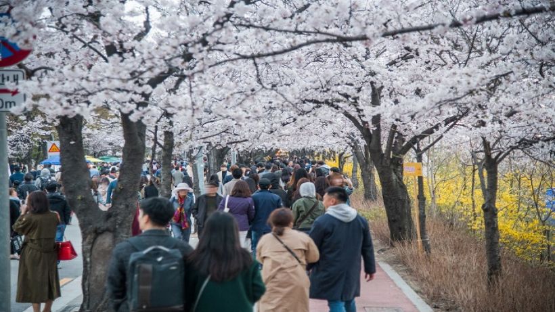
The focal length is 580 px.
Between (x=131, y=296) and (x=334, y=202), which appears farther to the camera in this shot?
(x=334, y=202)

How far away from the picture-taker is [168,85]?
8703mm

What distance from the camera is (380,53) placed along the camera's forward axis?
1305cm

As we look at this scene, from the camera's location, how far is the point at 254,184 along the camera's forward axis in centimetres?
1400

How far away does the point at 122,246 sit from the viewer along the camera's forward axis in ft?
13.3

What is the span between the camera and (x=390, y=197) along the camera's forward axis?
1242cm

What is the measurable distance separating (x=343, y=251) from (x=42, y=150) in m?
43.4

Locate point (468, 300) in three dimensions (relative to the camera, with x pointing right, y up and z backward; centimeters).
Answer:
(247, -187, -753)

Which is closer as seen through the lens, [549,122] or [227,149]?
[549,122]

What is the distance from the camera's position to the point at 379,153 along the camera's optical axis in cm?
1233

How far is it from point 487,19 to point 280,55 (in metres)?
3.19

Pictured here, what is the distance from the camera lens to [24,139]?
131 feet

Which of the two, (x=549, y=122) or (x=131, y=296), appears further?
(x=549, y=122)

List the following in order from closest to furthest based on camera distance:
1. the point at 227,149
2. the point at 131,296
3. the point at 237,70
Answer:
the point at 131,296, the point at 237,70, the point at 227,149

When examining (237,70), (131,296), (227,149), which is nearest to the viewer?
(131,296)

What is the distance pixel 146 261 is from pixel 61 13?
365 cm

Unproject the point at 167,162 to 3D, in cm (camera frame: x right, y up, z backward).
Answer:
(-244, -15, -1296)

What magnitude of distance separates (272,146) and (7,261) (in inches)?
924

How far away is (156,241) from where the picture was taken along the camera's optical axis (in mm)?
4066

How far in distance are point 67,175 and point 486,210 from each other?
18.7 ft

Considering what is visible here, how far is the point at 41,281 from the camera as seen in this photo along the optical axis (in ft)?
23.9

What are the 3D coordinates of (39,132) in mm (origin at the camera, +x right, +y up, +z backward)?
(-12763, 1271, -31297)

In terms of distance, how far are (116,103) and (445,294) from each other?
526cm
